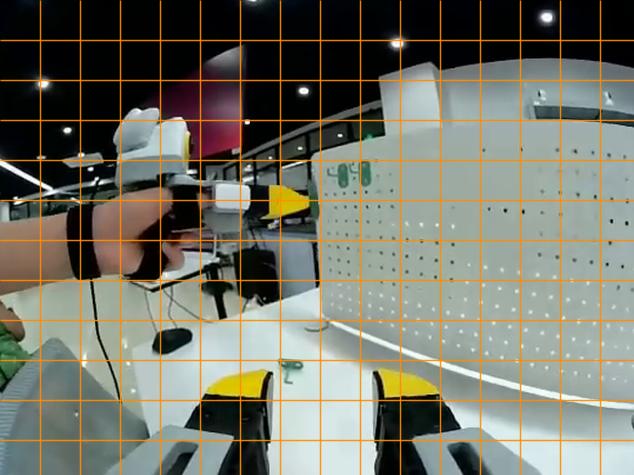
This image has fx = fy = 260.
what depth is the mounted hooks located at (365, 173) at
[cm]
42.7
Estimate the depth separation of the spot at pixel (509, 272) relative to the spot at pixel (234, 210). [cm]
6.1
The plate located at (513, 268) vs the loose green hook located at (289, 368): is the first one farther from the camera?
No
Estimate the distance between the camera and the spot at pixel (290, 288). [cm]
265.8
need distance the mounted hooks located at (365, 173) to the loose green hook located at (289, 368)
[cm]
35.7
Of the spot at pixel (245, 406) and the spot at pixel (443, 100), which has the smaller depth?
spot at pixel (245, 406)
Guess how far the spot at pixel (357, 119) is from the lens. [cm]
387.3
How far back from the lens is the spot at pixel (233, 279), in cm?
353.4
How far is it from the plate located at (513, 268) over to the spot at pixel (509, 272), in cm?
0.9
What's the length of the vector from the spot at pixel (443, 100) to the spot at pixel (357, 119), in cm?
180.2
